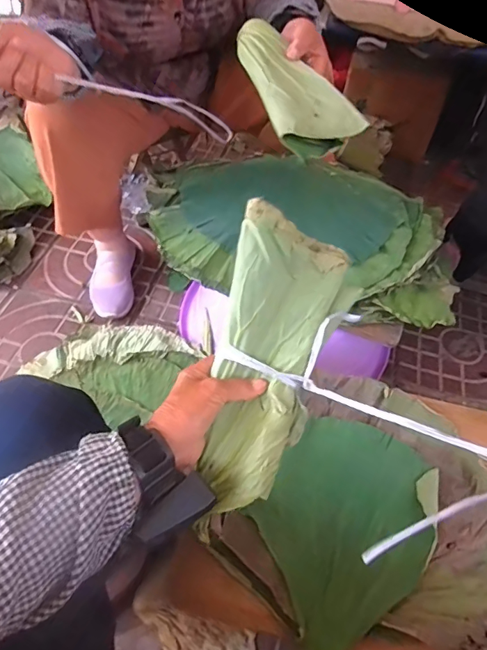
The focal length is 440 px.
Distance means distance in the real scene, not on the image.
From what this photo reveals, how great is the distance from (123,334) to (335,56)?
4.123ft

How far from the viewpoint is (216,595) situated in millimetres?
499

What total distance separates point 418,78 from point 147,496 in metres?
1.430

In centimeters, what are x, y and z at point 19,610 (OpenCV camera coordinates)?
(-15.3, 19.4, 30.3)

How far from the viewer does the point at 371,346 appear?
99.4 centimetres

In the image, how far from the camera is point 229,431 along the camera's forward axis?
0.441m

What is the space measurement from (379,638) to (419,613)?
1.95 inches

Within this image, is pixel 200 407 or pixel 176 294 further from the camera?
pixel 176 294

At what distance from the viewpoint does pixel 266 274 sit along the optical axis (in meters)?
0.463

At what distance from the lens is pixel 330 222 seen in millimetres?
862

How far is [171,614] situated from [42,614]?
455 millimetres

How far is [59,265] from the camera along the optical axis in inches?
45.32

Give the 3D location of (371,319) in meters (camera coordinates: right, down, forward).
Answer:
(0.231, -0.009, 0.802)

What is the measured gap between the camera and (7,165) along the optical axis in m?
1.233

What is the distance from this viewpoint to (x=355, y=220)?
862mm

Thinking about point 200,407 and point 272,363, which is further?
point 272,363

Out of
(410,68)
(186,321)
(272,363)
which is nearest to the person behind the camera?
(272,363)

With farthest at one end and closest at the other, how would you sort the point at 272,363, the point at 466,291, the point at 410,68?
the point at 410,68
the point at 466,291
the point at 272,363

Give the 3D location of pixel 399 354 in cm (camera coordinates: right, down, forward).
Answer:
(36.5, 6.9, 103.9)

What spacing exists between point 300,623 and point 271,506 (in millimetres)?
124

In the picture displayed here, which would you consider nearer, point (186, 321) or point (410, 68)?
point (186, 321)

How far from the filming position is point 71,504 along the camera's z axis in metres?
0.329

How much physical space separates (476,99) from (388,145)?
0.300m
